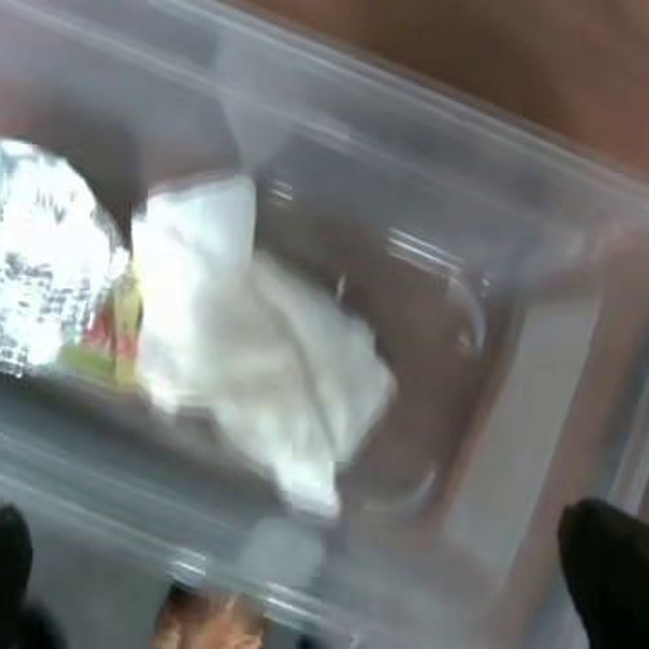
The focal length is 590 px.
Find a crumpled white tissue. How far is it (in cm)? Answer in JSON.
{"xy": [255, 343], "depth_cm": 21.5}
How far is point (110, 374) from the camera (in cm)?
21.2
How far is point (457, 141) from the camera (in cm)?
16.2
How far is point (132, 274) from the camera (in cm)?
22.0
